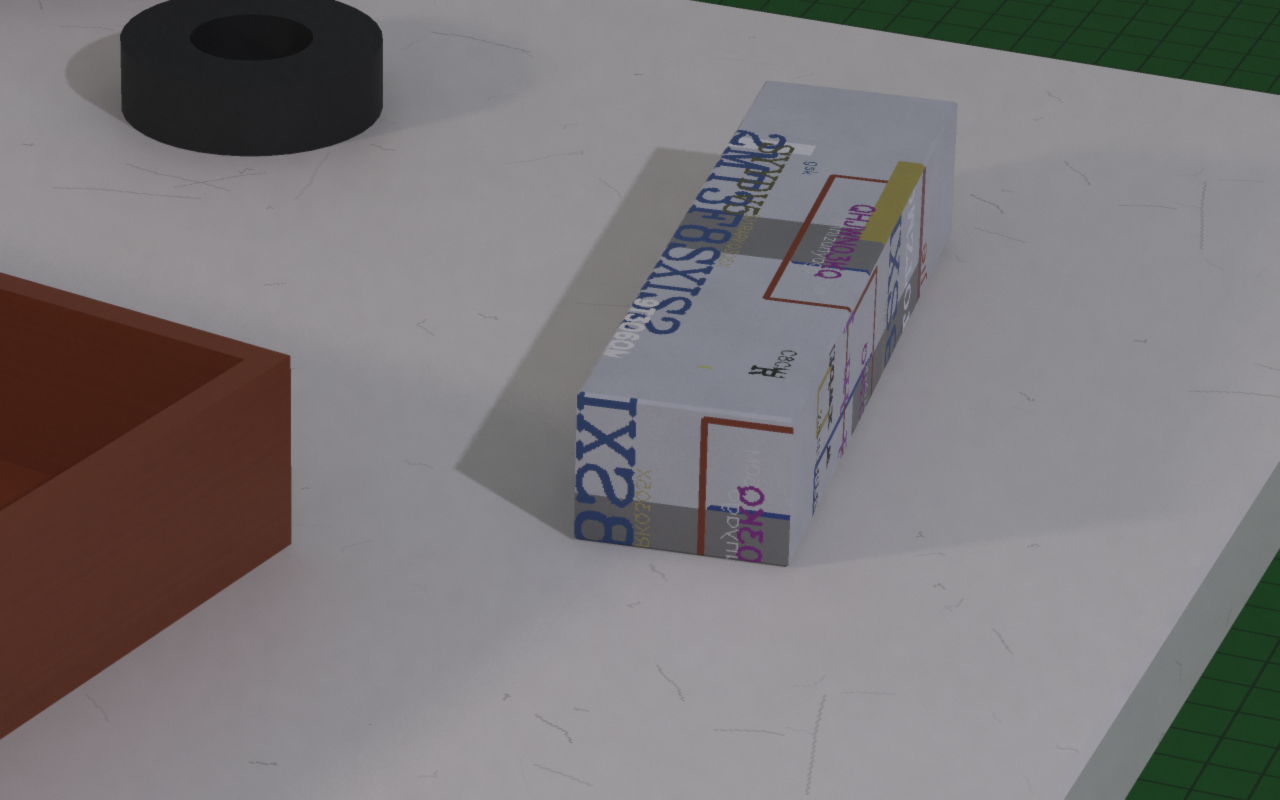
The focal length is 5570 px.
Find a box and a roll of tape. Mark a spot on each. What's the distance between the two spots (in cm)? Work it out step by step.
Box: at (765, 325), depth: about 125.1 cm
Roll of tape: at (251, 75), depth: about 142.2 cm
Difference across the image: about 14.3 cm
Depth difference = 142.2 - 125.1 = 17.1 cm
Total distance = sqrt(difference across the image^2 + depth difference^2) = sqrt(14.3^2 + 17.1^2) = 22.3 cm
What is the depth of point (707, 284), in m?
1.270
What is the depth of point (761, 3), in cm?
354.8
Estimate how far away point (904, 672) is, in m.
1.181
